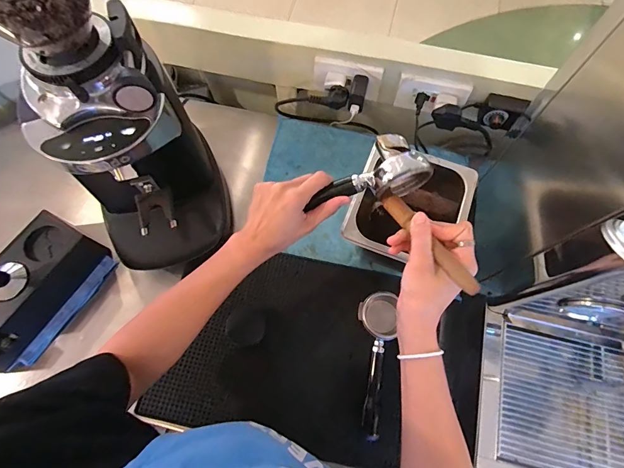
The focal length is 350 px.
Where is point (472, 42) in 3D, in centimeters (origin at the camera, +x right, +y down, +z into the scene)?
(95.0, -113.1, 205.3)

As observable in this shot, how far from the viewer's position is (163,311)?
413 millimetres

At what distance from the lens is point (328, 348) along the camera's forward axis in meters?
0.569

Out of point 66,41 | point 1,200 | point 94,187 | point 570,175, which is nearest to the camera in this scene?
point 66,41

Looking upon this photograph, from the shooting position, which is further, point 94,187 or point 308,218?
point 94,187

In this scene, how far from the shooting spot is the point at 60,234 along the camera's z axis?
571 millimetres

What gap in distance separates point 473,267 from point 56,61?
19.92 inches

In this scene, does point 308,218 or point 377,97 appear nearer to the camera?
point 308,218

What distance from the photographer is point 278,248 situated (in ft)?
1.451

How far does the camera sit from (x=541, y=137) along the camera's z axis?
0.616m

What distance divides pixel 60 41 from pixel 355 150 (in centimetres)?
47.5

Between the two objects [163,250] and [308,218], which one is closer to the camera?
[308,218]

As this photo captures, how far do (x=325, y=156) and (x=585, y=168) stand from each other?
445mm

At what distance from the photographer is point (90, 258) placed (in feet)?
1.957

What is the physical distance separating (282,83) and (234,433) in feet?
1.968

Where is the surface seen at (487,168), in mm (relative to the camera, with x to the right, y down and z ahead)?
(332, -124, 656)

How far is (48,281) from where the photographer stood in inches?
21.46

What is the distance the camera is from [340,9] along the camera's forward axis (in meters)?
2.030

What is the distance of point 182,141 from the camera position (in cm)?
55.7

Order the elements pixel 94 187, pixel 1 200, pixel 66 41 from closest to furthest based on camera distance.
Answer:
1. pixel 66 41
2. pixel 94 187
3. pixel 1 200

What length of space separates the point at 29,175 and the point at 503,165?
0.919 meters

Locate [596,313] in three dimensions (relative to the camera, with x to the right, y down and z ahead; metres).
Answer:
(0.303, 0.085, 0.367)

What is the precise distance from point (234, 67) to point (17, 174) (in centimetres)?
48.2
